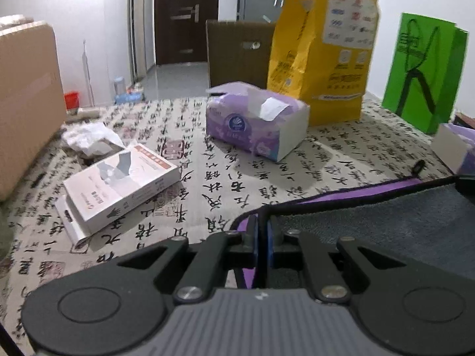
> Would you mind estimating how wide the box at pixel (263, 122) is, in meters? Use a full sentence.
The physical width of the box at pixel (263, 122) comes out to 0.091 m.
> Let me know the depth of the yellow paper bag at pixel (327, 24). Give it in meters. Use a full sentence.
Looking through the camera, the yellow paper bag at pixel (327, 24) is about 0.336 m away.
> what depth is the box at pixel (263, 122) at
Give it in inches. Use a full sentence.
From where the picture was taken, the box at pixel (263, 122) is about 12.5 in away.
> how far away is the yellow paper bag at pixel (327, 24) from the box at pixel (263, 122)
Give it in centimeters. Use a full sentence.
A string stretched from the box at pixel (263, 122) to the yellow paper bag at pixel (327, 24) would measure 19.4 cm.
